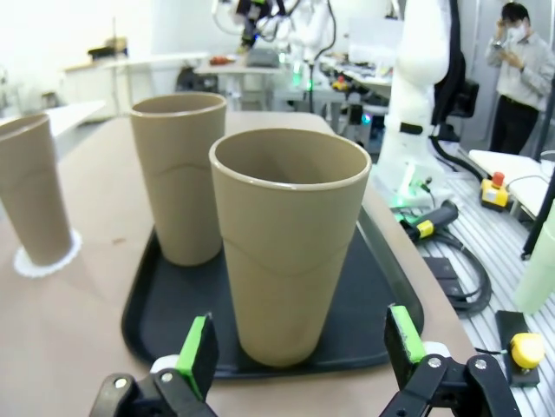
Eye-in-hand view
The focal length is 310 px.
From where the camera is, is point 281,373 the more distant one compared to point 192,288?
no

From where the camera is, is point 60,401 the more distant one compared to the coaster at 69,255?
no

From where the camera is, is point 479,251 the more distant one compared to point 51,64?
no

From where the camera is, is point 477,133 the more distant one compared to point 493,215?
yes

